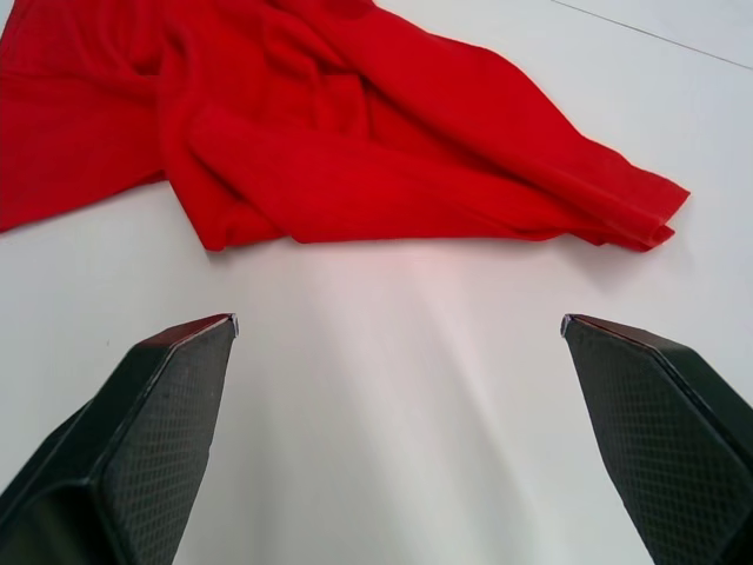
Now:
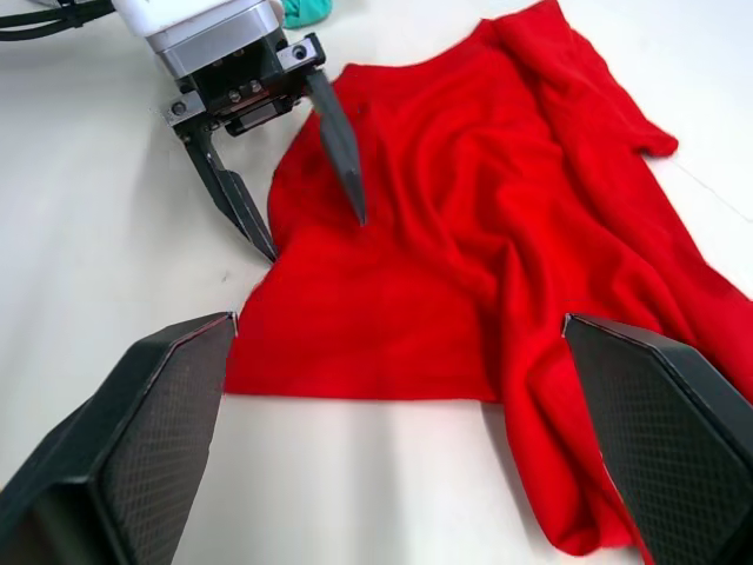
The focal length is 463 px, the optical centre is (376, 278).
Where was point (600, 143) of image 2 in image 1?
out of view
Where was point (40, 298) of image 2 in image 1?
out of view
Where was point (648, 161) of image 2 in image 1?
out of view
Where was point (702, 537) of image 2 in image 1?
on the gripper
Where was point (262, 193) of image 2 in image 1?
out of view
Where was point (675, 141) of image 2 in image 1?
out of view
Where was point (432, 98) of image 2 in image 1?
out of view
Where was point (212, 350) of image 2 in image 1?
on the gripper
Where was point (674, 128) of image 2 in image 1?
out of view
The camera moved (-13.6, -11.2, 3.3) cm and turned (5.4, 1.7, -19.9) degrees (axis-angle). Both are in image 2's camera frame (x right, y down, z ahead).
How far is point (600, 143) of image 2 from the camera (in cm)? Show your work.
In image 1: out of view, so can't triangulate
Depth by eye ≈ 29.4 cm
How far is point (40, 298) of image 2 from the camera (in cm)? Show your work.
In image 1: out of view, so can't triangulate
Depth by eye ≈ 21.1 cm
